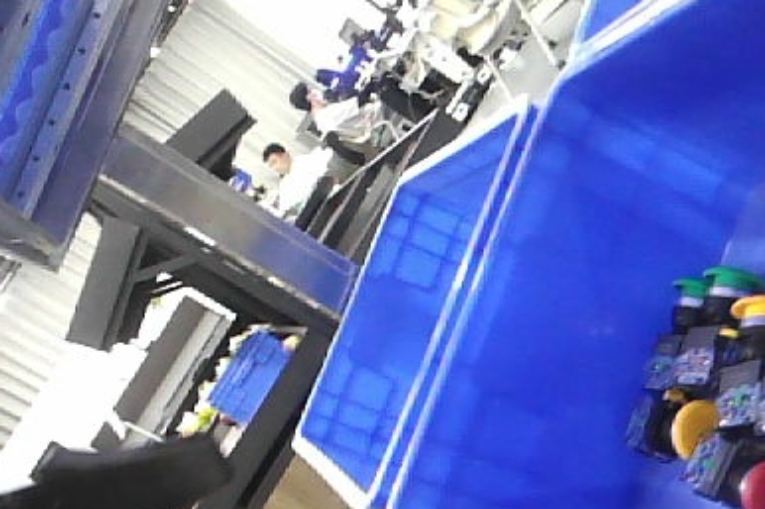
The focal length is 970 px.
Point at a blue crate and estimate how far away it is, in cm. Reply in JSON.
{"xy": [369, 391], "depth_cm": 110.9}
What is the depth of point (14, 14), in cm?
78.6
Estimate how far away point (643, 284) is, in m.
0.671
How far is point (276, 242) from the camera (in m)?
1.126
